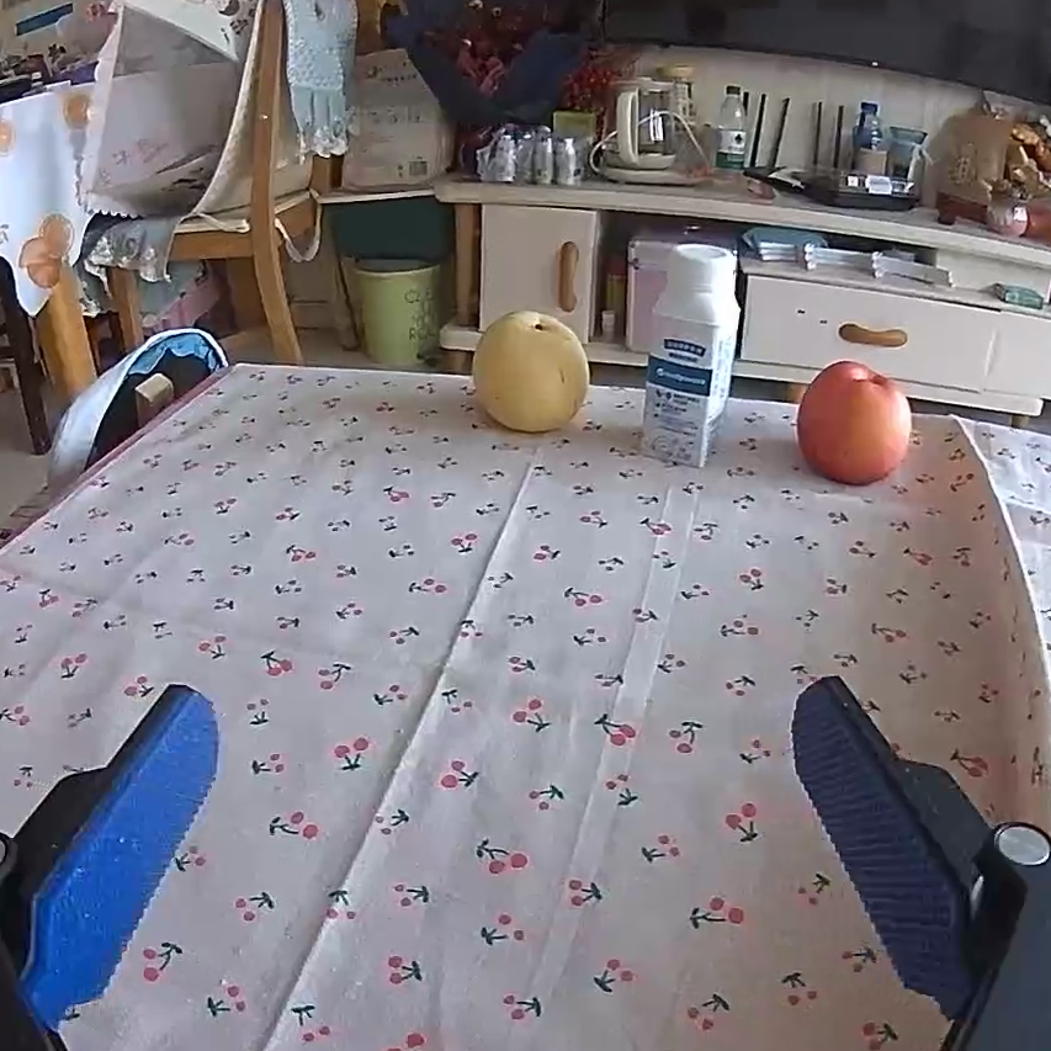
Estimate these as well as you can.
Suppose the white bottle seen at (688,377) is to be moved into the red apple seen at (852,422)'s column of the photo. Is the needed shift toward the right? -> yes
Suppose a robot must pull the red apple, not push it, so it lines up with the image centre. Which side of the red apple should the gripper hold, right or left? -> left
